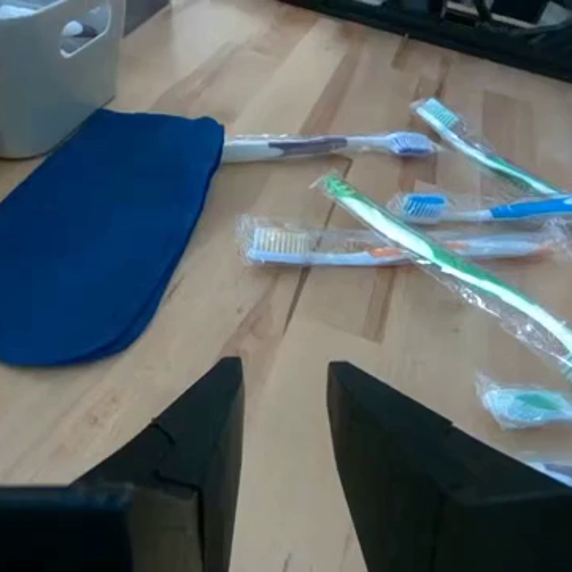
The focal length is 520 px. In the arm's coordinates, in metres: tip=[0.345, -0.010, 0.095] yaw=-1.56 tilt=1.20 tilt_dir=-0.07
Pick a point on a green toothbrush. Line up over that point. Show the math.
Green toothbrush: pixel (523, 407)
Going straight down, the gripper lands at: (218, 545)
Offset right in the image ≈ 0.119 m
Offset up in the image ≈ 0.053 m
Image right, in the arm's axes = (cos(yaw), sin(yaw)) = (cos(-1.56), sin(-1.56)) = (0.011, -1.000)
Image up, in the arm's axes = (-sin(yaw), cos(yaw)) = (1.000, 0.011)
Move = offset right × image right + offset up × image up = 0.119 × (0.011, -1.000) + 0.053 × (1.000, 0.011) = (0.054, -0.118) m
Goal = tip + move = (0.345, -0.010) + (0.054, -0.118) = (0.399, -0.128) m
Length of the move = √(0.054² + (-0.118)²) = 0.130 m
Lined up already (within 0.02 m)? 0.130 ≥ 0.02, so no
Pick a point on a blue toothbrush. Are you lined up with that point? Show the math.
Blue toothbrush: pixel (423, 208)
Going straight down, the gripper lands at: (218, 545)
Offset right in the image ≈ 0.113 m
Offset up in the image ≈ 0.193 m
Image right, in the arm's axes = (cos(yaw), sin(yaw)) = (cos(-1.56), sin(-1.56)) = (0.011, -1.000)
Image up, in the arm's axes = (-sin(yaw), cos(yaw)) = (1.000, 0.011)
Move = offset right × image right + offset up × image up = 0.113 × (0.011, -1.000) + 0.193 × (1.000, 0.011) = (0.194, -0.111) m
Goal = tip + move = (0.345, -0.010) + (0.194, -0.111) = (0.539, -0.121) m
Length of the move = √(0.194² + (-0.111)²) = 0.224 m
Lined up (within 0.02 m)? 0.224 ≥ 0.02, so no
